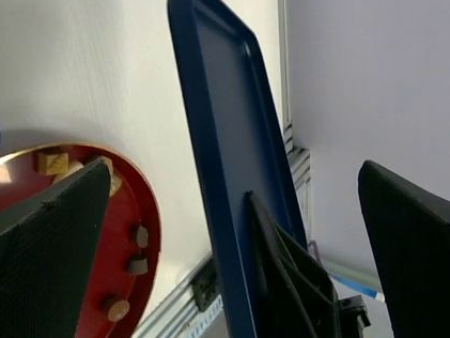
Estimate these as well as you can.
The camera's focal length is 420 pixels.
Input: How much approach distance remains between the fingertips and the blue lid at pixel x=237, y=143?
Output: Roughly 7.2 cm.
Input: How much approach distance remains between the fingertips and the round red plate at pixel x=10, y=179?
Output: Roughly 10.7 cm.
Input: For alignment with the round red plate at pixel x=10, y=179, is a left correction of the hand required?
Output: Yes.
